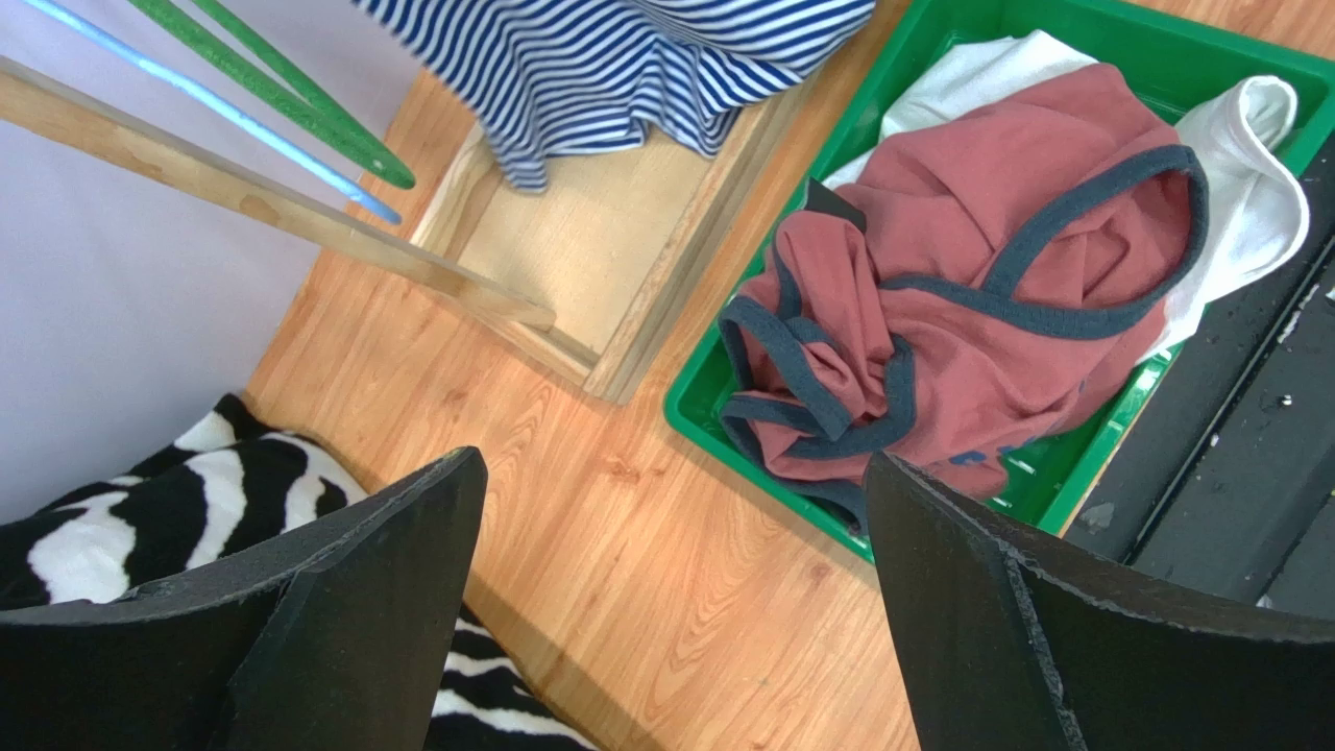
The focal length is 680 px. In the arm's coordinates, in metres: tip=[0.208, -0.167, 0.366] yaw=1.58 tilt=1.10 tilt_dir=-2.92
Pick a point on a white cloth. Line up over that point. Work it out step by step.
White cloth: pixel (1239, 123)
Going straight down, the gripper lands at: (846, 494)
Error right in the image ≈ 0.210 m
Error up in the image ≈ 0.192 m
Image right, in the arm's axes = (cos(yaw), sin(yaw)) = (cos(1.58), sin(1.58)) = (-0.009, 1.000)
Image up, in the arm's axes = (-sin(yaw), cos(yaw)) = (-1.000, -0.009)
Move = error right × image right + error up × image up = 0.210 × (-0.009, 1.000) + 0.192 × (-1.000, -0.009) = (-0.194, 0.208) m
Target = tip + move = (0.208, -0.167) + (-0.194, 0.208) = (0.014, 0.041) m
Distance to move = √((-0.194)² + 0.208²) = 0.284 m
Lined up to begin with (within 0.02 m)? 0.284 ≥ 0.02, so no
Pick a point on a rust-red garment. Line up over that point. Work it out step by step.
Rust-red garment: pixel (943, 324)
Going straight down, the gripper lands at: (846, 494)
Error right in the image ≈ 0.058 m
Error up in the image ≈ 0.089 m
Image right, in the arm's axes = (cos(yaw), sin(yaw)) = (cos(1.58), sin(1.58)) = (-0.009, 1.000)
Image up, in the arm's axes = (-sin(yaw), cos(yaw)) = (-1.000, -0.009)
Move = error right × image right + error up × image up = 0.058 × (-0.009, 1.000) + 0.089 × (-1.000, -0.009) = (-0.090, 0.057) m
Target = tip + move = (0.208, -0.167) + (-0.090, 0.057) = (0.118, -0.110) m
Distance to move = √((-0.090)² + 0.057²) = 0.107 m
Lined up to begin with (within 0.02 m)? 0.107 ≥ 0.02, so no
